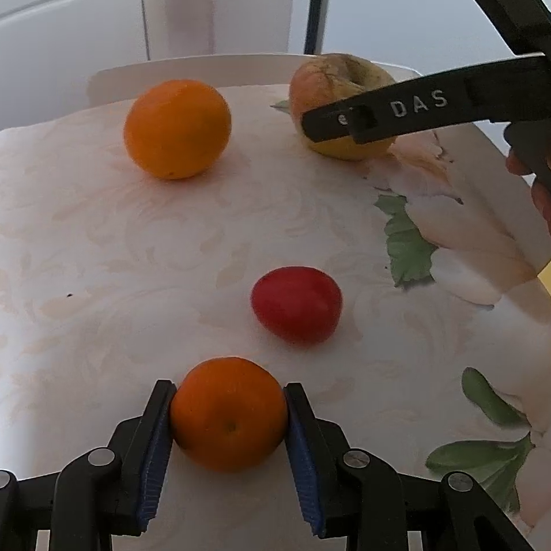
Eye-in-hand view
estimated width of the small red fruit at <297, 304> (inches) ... 1.3
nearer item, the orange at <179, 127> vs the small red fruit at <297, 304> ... small red fruit
